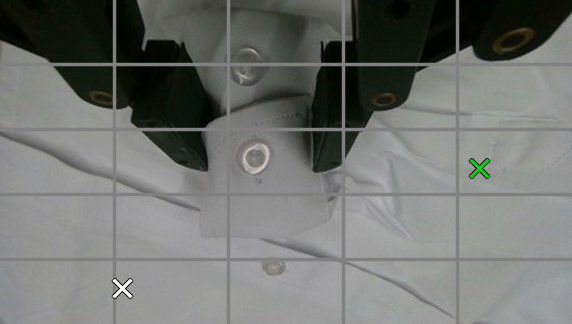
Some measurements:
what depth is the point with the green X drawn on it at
Somewhere near 13.2 cm.
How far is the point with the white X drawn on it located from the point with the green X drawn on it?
They're about 18.0 cm apart.
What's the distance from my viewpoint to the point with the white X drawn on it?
14.5 cm.
